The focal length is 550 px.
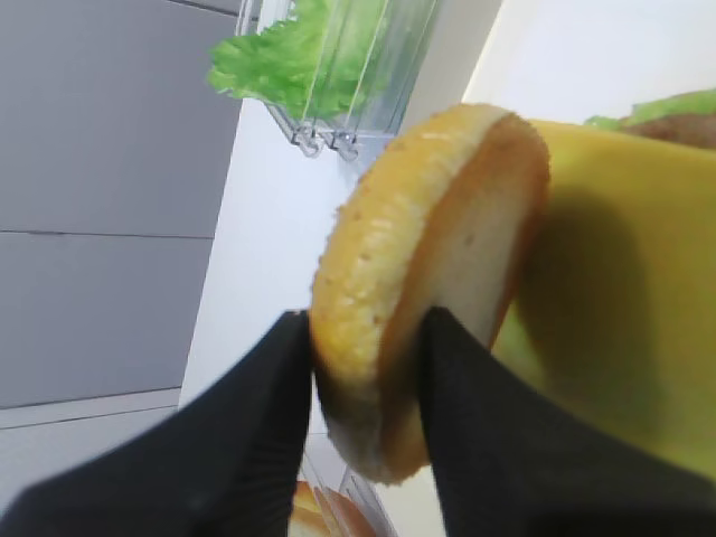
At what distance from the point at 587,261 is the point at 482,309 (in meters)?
0.034

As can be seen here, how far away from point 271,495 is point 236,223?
507mm

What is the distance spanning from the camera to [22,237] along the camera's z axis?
85.5 centimetres

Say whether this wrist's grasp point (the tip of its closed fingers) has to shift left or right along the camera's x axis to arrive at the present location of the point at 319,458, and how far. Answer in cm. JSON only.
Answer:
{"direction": "left", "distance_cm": 2.8}

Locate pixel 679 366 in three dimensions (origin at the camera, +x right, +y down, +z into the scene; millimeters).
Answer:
(76, 29, 131)

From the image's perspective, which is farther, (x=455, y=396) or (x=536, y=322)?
(x=536, y=322)

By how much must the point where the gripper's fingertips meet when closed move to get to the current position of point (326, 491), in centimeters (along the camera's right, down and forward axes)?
(-1.9, 10.9, 18.3)

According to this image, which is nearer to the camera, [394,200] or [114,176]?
[394,200]

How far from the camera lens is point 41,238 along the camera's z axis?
0.869 meters

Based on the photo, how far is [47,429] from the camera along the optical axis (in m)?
1.036

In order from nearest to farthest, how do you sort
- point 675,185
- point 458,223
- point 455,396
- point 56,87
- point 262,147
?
1. point 455,396
2. point 458,223
3. point 675,185
4. point 262,147
5. point 56,87

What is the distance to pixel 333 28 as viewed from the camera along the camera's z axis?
24.1cm

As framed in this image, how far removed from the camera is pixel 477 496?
0.234 feet

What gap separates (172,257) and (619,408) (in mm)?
949

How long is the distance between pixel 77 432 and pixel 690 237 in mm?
1171

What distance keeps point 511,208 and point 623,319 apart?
0.044 meters

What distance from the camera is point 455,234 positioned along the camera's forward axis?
110 mm

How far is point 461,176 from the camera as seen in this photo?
4.13 inches

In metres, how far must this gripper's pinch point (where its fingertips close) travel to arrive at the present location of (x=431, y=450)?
0.022

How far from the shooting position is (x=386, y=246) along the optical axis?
0.321 ft

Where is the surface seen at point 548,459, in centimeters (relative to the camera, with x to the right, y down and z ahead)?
(2.1, 2.4, 6.2)

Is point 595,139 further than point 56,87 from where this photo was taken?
No

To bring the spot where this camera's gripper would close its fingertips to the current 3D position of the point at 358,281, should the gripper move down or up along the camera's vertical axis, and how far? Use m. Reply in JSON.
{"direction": "up", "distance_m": 0.021}

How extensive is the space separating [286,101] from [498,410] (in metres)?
0.224

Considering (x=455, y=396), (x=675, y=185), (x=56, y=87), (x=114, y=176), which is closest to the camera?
(x=455, y=396)

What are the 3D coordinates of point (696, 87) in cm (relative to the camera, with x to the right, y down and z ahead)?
(10.8, -5.0, 17.7)

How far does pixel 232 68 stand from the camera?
29.3cm
